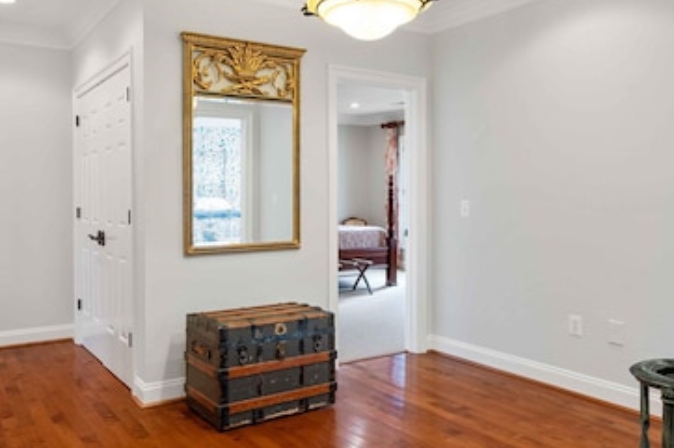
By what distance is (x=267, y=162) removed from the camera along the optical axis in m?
4.13

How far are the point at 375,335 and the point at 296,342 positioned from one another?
205 cm

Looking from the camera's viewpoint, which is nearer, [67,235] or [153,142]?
[153,142]

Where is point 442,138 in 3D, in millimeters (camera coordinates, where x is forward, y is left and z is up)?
(4949, -851, 705)

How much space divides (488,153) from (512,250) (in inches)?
29.3

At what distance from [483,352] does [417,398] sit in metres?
0.97

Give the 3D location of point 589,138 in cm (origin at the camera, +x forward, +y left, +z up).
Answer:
(391, -160, 55)

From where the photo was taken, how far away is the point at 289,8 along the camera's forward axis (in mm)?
4186

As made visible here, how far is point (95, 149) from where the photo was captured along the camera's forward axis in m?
4.60

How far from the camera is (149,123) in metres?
3.65

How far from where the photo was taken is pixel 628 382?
3762 mm

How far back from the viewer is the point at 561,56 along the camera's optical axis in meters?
4.04

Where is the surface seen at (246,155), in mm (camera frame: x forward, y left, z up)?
(4035, 616, 469)

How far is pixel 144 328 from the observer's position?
3.68 meters

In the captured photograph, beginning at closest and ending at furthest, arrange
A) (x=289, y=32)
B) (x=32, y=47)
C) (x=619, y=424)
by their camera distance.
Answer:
(x=619, y=424) → (x=289, y=32) → (x=32, y=47)

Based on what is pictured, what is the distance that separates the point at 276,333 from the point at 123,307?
1.21 m

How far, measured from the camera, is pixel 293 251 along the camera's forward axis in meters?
4.28

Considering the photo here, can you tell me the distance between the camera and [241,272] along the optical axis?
4.04 metres

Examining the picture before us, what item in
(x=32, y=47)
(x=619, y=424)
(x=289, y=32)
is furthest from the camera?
(x=32, y=47)

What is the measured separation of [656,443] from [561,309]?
104 cm

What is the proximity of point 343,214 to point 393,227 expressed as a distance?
2.36 m

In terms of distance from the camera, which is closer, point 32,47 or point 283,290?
point 283,290

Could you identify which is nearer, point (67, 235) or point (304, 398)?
point (304, 398)
